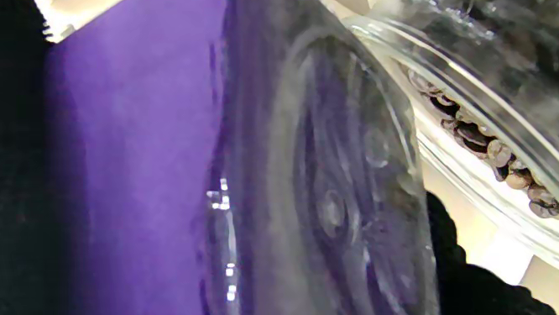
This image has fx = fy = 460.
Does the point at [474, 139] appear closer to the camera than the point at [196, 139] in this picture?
nope

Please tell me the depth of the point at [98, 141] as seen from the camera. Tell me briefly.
Maybe 58 mm.

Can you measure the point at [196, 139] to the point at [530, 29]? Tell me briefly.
Just about 72 mm.

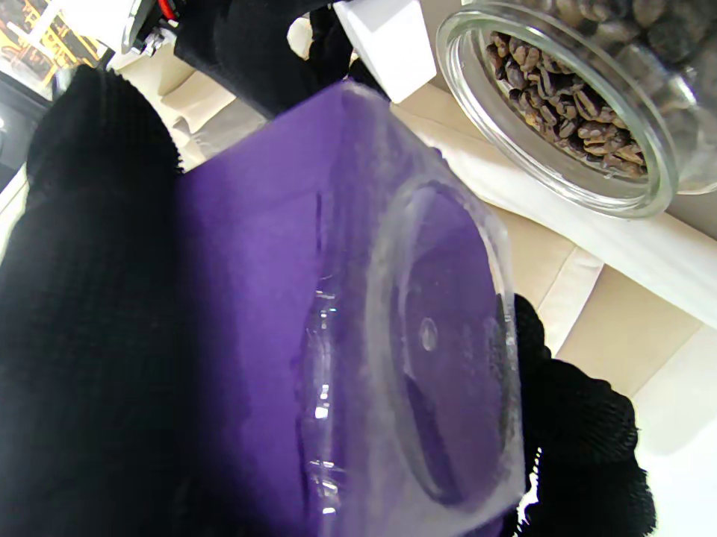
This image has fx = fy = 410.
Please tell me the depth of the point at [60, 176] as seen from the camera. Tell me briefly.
Maybe 67 mm.

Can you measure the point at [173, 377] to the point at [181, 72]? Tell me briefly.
Just about 1099 mm.

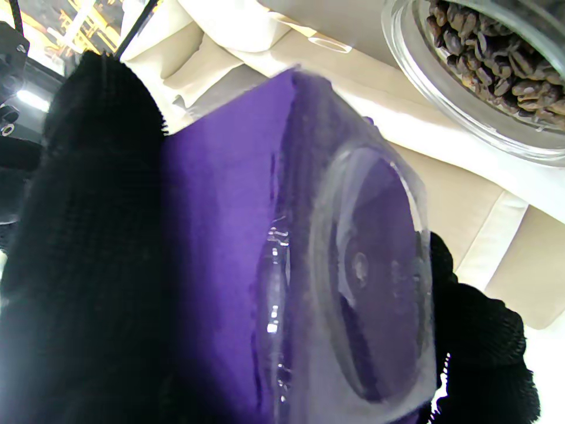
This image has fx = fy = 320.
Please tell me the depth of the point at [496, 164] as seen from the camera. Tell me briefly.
Maybe 380 mm.

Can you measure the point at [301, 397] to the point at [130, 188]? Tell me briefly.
Just about 51 mm.

